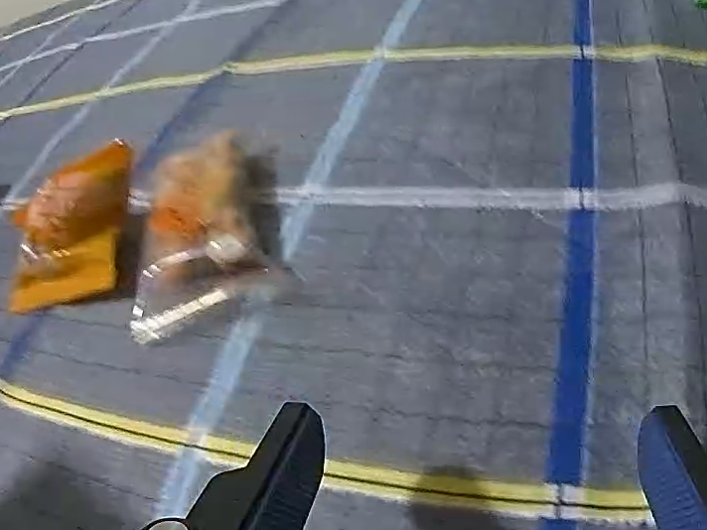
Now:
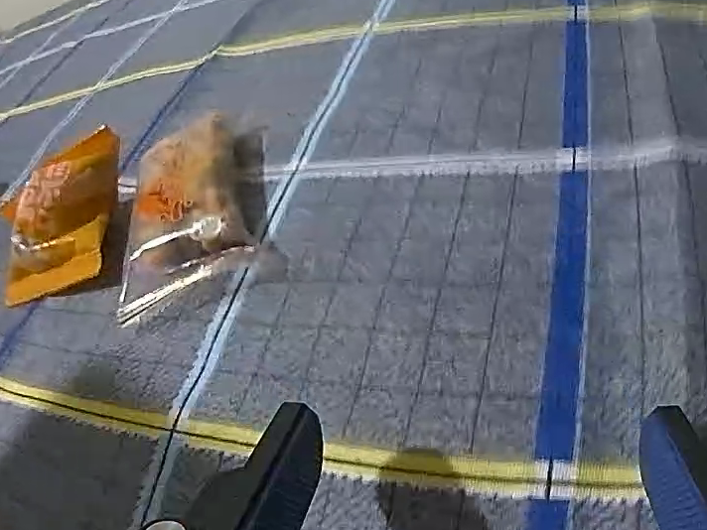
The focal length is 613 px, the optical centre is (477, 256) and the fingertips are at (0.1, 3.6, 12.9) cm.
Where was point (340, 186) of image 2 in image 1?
[353, 213]
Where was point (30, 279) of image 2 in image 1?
[38, 286]
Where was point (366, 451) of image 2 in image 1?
[383, 470]
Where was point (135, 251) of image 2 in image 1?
[150, 266]
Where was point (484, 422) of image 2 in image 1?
[497, 447]
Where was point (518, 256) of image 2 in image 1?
[529, 291]
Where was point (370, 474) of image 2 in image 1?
[387, 493]
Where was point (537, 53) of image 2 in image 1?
[544, 88]
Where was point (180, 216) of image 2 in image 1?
[196, 234]
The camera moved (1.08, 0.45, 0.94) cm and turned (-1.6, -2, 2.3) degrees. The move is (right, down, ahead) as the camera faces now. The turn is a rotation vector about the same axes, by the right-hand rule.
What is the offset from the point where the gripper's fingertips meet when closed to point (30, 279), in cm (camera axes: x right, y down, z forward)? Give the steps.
Same point in image 1: (38, 286)
Lens distortion: too large to triangulate
Depth by eye ≈ 20.5 cm
Right of the camera ≈ -18.6 cm
Down from the camera ≈ 1.0 cm
Offset = (right, down, depth) − fingertips = (-18.6, 1.0, 20.5) − (0.1, 3.6, 12.9) = (-18.7, -2.6, 7.6) cm
If I closed now, would that point be between the fingertips? no
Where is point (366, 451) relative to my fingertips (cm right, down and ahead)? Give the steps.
Same point in image 1: (383, 470)
Lens distortion: small
Corrected for the turn = (383, 470) rotated by (1.6, 2, -2.3) degrees = (414, 453)
Parallax in x = 414 − 366 = 48 px
Pixels from centre = 414 − 477 = -63 px
Depth = (focal length × move right − pixels from centre × move ahead) ÷ parallax = (613 × 1.08 − (-63) × 0.94) ÷ 48 = (662.04 − (-59.22)) ÷ 48 = 721.26 ÷ 48 = 15.0 cm
Right of the camera ≈ -2.8 cm
Down from the camera ≈ 5.0 cm
Offset = (right, down, depth) − fingertips = (-2.8, 5.0, 15.0) − (0.1, 3.6, 12.9) = (-2.9, 1.4, 2.1) cm
If I closed now, would that point be between the fingertips? no
